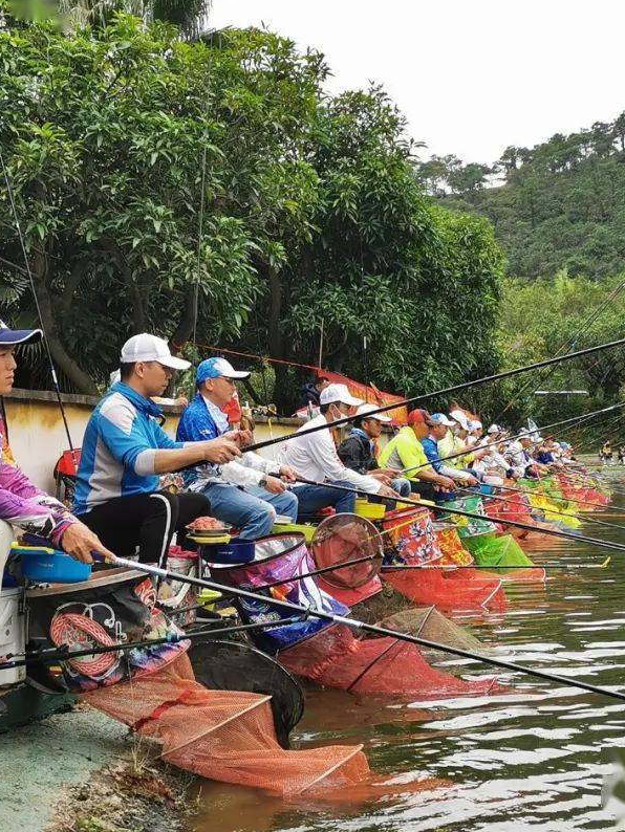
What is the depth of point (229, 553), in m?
6.836
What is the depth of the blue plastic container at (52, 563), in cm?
478.5
